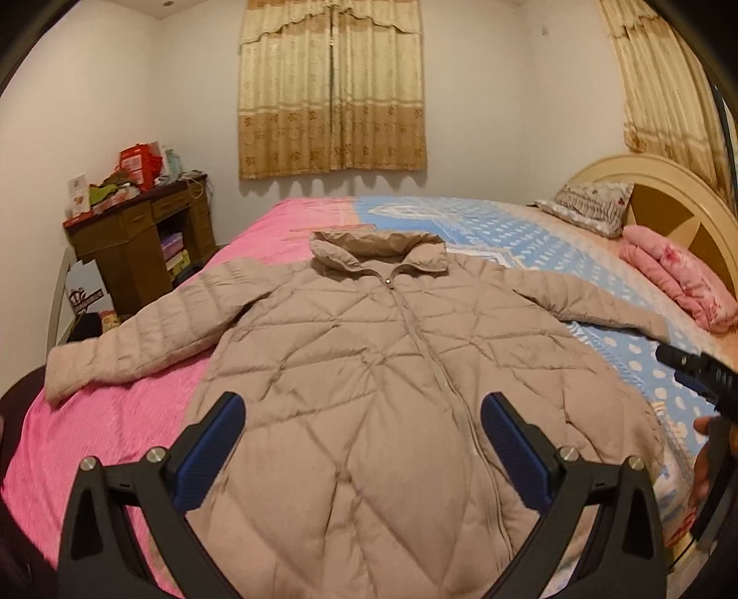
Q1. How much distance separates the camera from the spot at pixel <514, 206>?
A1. About 51.5 in.

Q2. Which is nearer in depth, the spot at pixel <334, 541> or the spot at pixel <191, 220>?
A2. The nearer one is the spot at pixel <334, 541>.

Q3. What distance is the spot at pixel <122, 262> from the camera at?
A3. The depth is 44.6 in.

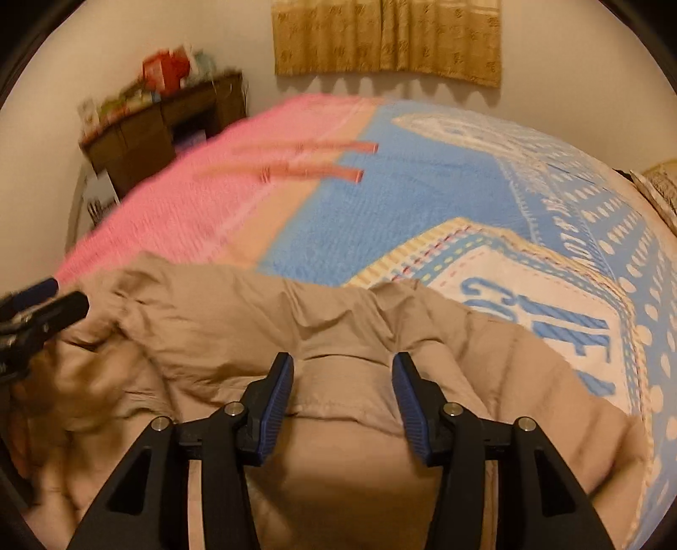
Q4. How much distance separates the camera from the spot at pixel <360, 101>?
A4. About 26.5 in.

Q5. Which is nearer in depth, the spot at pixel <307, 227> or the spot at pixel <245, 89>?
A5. The nearer one is the spot at pixel <307, 227>.

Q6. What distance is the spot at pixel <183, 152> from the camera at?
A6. The depth is 49.6 in.

